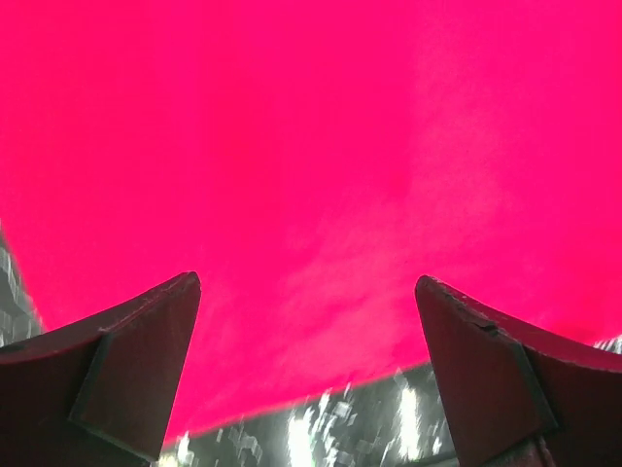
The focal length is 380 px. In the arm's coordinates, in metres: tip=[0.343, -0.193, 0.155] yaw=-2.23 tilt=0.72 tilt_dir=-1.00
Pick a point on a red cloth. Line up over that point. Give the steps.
Red cloth: at (314, 155)
Where the gripper would land: (255, 226)
Error right in the image ≈ 0.042 m
Error up in the image ≈ 0.053 m
Image right, in the arm's axes = (cos(yaw), sin(yaw)) = (cos(-2.23), sin(-2.23)) = (-0.612, -0.790)
Image up, in the arm's axes = (-sin(yaw), cos(yaw)) = (0.790, -0.612)
Move = error right · image right + error up · image up = 0.042 · (-0.612, -0.790) + 0.053 · (0.790, -0.612) = (0.016, -0.066) m
Goal = tip + move = (0.343, -0.193) + (0.016, -0.066) = (0.359, -0.259) m
Distance to move = √(0.016² + (-0.066)²) = 0.068 m
Lined up to begin with (within 0.02 m)? 0.068 ≥ 0.02, so no
